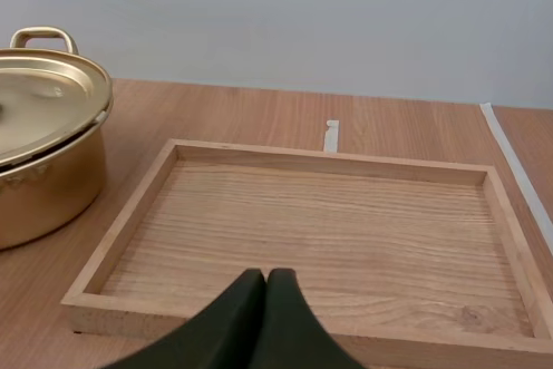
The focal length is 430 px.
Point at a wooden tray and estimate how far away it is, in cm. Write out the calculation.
Pixel: (409, 255)
Endpoints: (106, 234), (540, 275)
Size in pixels = √((540 - 106)² + (275 - 234)²) = 436 px
True size ≈ 25.7 cm
Distance from the camera = focal length × true size / size in pixels = 430 × 25.7 / 436 = 25.3 cm
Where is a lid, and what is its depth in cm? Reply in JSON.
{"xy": [26, 99], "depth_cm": 28.7}
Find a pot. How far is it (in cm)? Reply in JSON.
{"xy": [30, 144], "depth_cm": 24.5}
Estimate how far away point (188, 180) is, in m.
0.329
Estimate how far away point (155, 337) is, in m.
0.228
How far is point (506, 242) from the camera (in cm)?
28.0
